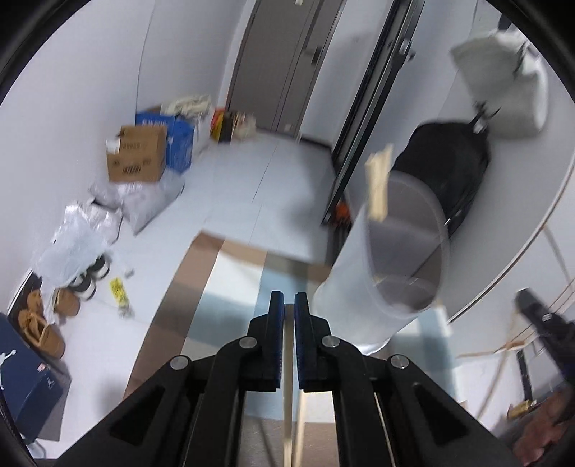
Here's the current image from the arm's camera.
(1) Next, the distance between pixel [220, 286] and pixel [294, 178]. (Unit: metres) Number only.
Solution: 1.33
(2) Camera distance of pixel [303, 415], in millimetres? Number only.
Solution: 173
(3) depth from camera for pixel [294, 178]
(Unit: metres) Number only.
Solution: 1.48
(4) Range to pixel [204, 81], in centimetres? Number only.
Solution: 140
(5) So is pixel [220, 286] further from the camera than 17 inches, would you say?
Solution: No.
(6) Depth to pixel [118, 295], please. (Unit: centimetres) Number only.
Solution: 56
